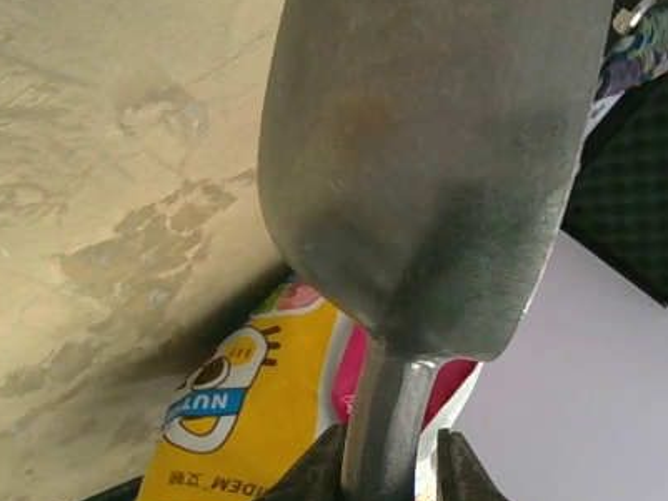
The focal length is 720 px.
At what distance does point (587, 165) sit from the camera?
763 mm

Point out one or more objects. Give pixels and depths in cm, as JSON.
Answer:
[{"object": "metal scoop", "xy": [418, 128], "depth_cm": 10.0}]

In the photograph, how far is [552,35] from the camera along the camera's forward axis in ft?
0.321

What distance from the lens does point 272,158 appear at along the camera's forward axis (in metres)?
0.117

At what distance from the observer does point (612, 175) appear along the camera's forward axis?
2.469ft

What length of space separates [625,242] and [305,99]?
0.744 metres

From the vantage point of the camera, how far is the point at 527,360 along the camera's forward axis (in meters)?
0.860

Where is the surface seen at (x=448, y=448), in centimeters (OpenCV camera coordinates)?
(2.0, 3.4, 11.9)

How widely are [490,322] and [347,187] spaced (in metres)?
0.029

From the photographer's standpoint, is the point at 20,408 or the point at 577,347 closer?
the point at 20,408

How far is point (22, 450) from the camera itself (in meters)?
0.425

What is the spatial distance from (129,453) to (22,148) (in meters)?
0.384

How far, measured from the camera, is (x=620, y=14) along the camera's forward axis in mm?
477

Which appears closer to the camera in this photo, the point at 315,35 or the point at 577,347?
the point at 315,35

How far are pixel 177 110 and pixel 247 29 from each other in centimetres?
4.0

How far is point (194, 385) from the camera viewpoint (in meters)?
0.451

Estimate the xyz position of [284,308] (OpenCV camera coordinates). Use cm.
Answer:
(-3.0, 3.7, 45.9)

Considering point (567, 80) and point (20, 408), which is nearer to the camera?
point (567, 80)
